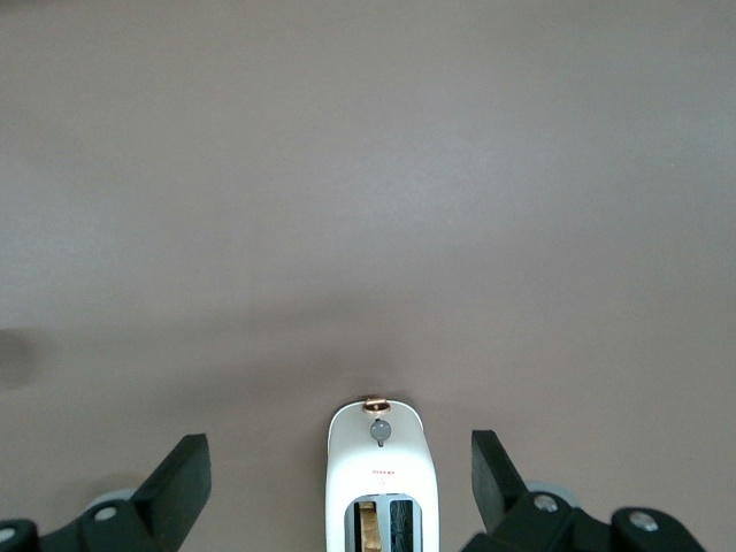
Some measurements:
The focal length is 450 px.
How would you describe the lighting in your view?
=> Soft and fairly dim, with faint shadows
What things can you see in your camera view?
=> I can see a white toaster with something brown in one slot, a plain greyish-beige surface, and my two black gripper fingers.
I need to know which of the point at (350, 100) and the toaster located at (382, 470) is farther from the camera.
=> The point at (350, 100) is more distant.
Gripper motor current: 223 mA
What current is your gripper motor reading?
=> 223 mA
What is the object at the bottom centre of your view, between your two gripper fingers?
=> A white toaster
